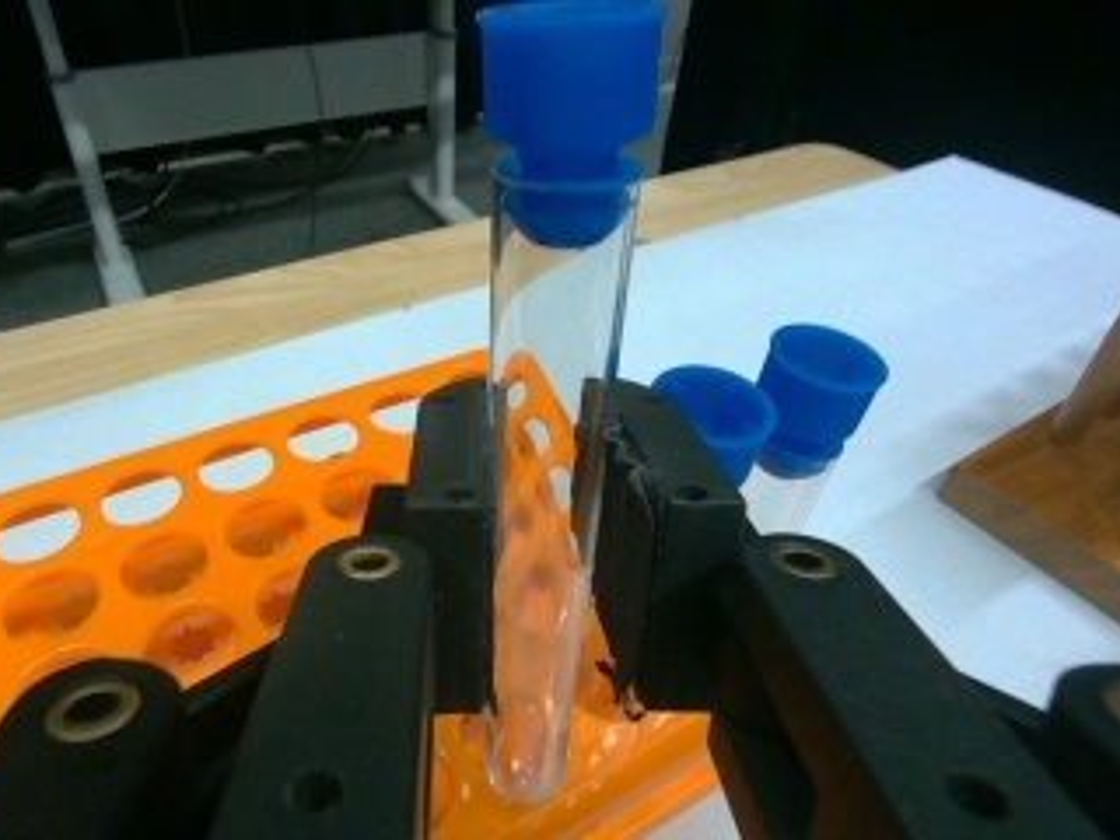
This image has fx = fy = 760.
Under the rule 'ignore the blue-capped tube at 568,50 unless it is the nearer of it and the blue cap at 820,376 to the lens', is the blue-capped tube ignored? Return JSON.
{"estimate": "no"}

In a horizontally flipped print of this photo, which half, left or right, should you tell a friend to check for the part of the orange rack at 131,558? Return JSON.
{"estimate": "right"}

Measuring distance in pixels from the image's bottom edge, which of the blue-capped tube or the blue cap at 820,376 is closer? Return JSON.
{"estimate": "the blue cap"}

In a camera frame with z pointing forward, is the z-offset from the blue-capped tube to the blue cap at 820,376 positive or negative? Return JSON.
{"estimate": "positive"}

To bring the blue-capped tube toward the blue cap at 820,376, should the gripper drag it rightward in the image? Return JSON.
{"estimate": "yes"}

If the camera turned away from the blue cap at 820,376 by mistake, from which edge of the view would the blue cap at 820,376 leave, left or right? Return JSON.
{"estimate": "right"}

